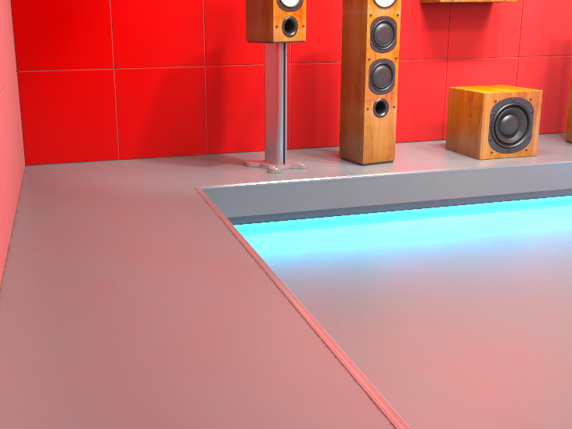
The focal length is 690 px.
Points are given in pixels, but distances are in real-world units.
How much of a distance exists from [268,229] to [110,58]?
1265mm

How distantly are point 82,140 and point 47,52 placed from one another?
0.49 meters

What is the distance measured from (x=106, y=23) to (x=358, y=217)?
5.49 ft

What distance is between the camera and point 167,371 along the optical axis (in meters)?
1.53

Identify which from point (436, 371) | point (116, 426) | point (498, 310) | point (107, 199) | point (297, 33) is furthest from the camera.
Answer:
point (297, 33)

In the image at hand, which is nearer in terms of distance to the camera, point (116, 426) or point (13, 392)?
point (116, 426)

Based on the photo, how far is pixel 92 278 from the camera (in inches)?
81.5

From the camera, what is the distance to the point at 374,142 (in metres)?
3.64

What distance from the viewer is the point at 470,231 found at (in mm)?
3398

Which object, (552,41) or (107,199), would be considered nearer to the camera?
(107,199)

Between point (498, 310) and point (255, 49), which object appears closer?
point (498, 310)

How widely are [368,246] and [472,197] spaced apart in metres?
0.99

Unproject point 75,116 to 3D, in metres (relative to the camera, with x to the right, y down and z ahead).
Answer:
(-1.13, -0.53, 3.66)

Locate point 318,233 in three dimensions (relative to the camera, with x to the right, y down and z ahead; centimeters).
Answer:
(15, 9, 335)

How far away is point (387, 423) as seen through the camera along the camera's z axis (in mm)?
1353

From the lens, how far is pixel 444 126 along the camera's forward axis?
438cm

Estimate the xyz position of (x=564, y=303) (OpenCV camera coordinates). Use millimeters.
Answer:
(998, 317, 2565)

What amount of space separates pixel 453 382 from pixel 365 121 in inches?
72.5

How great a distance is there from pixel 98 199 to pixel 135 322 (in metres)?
1.32

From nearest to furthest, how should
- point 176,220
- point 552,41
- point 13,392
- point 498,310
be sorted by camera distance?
point 13,392, point 498,310, point 176,220, point 552,41

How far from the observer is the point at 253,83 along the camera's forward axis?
3924mm

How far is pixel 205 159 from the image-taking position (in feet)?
12.5

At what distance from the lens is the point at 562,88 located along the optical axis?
4.57 meters
